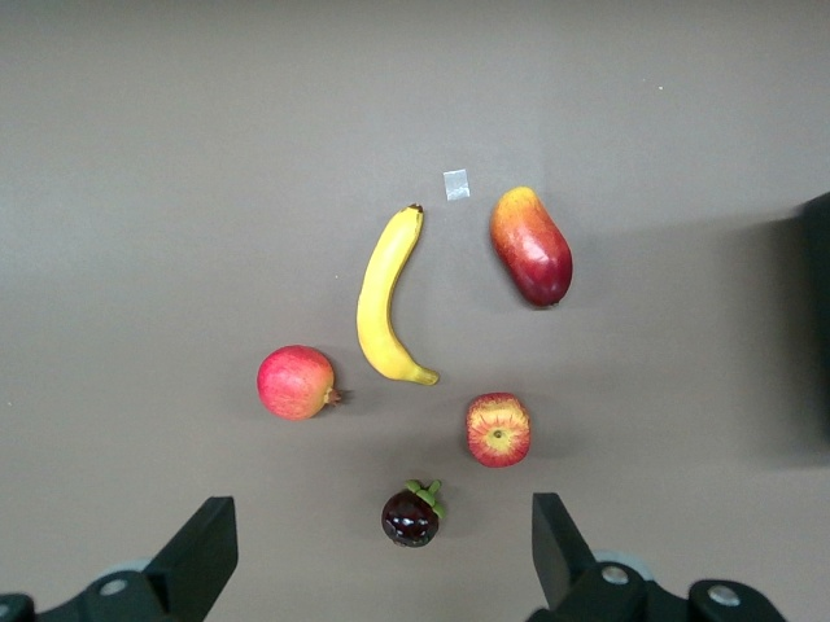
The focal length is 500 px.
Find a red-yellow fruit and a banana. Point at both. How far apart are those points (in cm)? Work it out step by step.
Red-yellow fruit: pixel (534, 252), depth ≈ 47.8 cm
Banana: pixel (384, 353), depth ≈ 51.9 cm
Gap in the image plane ≈ 17.6 cm
Depth gap = 51.9 − 47.8 = 4.1 cm
Distance = √(gap in the image plane² + depth gap²) = √(17.6² + 4.1²) = 18.1 cm
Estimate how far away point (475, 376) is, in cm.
54.9
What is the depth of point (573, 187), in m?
0.524
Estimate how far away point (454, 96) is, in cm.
52.4
